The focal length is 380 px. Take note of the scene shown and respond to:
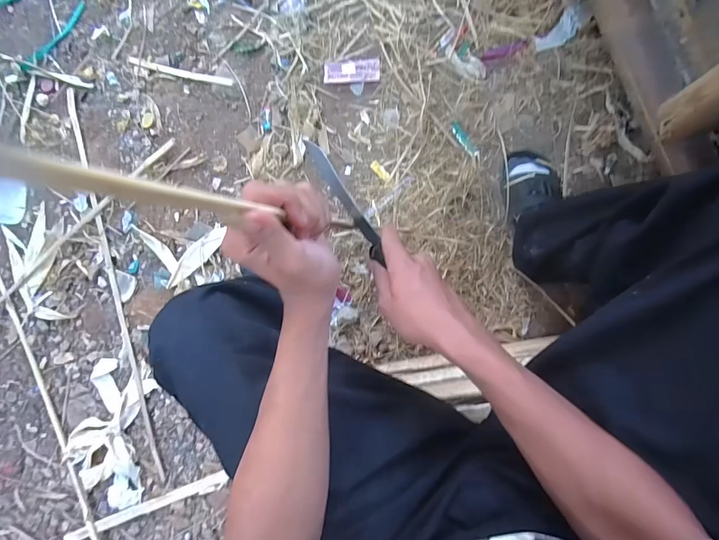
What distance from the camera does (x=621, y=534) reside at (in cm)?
27.4

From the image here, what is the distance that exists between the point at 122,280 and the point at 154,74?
51.3cm

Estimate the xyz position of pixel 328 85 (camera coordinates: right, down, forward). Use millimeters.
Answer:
(-69, -418, 861)

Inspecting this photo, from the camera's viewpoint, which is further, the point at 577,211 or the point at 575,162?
the point at 575,162

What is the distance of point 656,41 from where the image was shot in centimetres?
50.5

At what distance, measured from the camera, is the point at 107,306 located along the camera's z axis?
0.938 meters

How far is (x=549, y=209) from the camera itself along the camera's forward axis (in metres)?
0.625

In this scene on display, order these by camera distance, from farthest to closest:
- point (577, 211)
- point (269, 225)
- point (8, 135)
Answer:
point (8, 135) → point (577, 211) → point (269, 225)

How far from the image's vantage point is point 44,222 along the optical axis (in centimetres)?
97.5

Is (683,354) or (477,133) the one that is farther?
(477,133)

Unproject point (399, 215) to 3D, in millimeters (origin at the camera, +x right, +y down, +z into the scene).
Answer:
(86, -117, 811)

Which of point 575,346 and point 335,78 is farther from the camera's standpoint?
point 335,78

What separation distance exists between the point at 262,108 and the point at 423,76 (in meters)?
0.372

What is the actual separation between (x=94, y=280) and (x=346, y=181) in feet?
2.214

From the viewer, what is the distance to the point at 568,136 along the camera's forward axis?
2.502 ft

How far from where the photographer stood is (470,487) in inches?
14.36

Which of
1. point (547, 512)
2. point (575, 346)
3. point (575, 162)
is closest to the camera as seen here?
point (547, 512)

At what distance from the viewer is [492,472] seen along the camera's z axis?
365 millimetres

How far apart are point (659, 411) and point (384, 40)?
817 mm

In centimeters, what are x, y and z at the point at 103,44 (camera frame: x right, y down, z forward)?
(-65.0, -57.3, 96.5)

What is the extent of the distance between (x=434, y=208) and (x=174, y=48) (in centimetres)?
75.2

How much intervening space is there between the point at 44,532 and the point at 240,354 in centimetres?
105.6

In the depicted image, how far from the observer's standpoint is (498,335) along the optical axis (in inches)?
30.14
